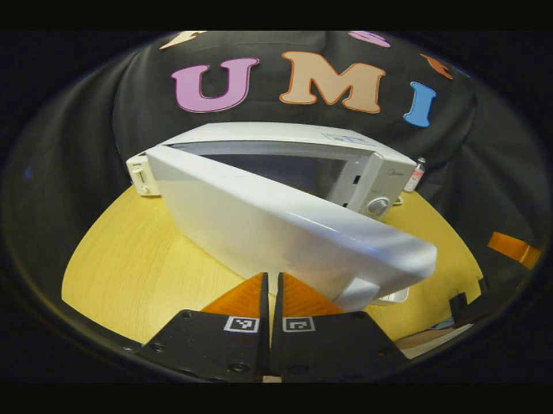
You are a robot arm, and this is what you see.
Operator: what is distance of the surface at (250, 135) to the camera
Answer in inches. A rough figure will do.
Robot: 10 in
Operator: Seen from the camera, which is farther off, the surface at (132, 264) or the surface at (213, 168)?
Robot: the surface at (132, 264)
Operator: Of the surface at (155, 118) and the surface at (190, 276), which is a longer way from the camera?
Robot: the surface at (155, 118)
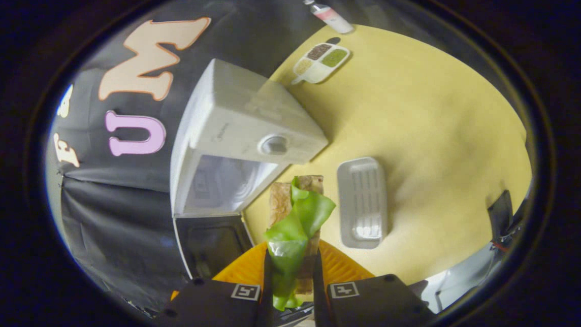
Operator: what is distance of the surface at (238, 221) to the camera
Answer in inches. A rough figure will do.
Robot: 19 in
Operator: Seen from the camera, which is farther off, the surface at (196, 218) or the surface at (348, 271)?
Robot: the surface at (196, 218)
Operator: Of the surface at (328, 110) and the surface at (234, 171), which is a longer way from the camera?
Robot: the surface at (234, 171)
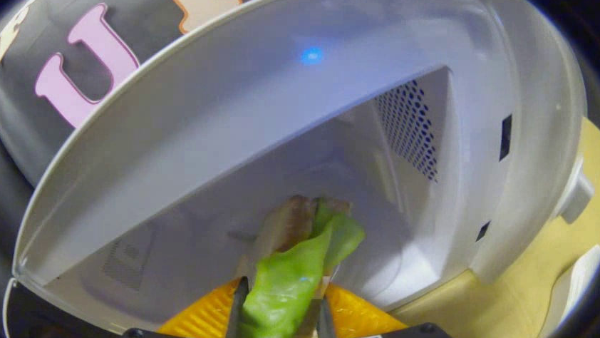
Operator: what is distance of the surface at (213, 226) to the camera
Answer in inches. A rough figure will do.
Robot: 12 in
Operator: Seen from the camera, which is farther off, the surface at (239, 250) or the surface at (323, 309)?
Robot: the surface at (239, 250)
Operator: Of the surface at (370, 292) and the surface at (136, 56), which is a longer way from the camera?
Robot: the surface at (136, 56)
